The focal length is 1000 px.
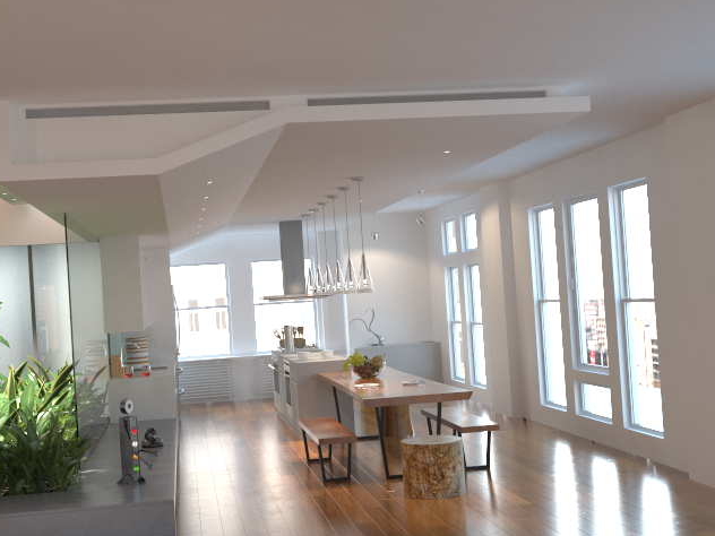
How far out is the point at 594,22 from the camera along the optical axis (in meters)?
4.63

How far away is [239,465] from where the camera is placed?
9317 mm

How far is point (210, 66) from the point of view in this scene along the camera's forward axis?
495 centimetres

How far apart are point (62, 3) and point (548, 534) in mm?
4210

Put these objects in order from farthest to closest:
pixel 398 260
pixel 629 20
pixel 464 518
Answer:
pixel 398 260
pixel 464 518
pixel 629 20

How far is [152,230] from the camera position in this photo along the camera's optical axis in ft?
31.5

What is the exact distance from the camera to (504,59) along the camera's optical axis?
527 cm

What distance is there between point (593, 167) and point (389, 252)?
636 cm

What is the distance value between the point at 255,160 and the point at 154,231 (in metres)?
3.21

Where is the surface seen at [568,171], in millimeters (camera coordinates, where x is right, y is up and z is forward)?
(2039, 936, 9817)

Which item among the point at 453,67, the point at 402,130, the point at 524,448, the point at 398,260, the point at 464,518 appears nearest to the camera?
the point at 453,67

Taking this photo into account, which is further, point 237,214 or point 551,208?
point 237,214

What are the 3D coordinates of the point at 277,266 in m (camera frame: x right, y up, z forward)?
(-1.26, 0.03, 15.72)

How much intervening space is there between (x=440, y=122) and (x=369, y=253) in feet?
30.5

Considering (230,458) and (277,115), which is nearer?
(277,115)

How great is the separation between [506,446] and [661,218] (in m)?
2.77

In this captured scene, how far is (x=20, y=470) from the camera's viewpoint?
21.0 feet

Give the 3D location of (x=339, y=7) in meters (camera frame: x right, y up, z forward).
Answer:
(-0.07, 1.06, 4.09)

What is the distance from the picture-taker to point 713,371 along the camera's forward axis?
714cm

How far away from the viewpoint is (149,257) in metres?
12.7

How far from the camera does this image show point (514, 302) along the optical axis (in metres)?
11.6

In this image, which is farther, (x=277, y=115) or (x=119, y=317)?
(x=119, y=317)

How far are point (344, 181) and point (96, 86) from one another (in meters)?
3.83
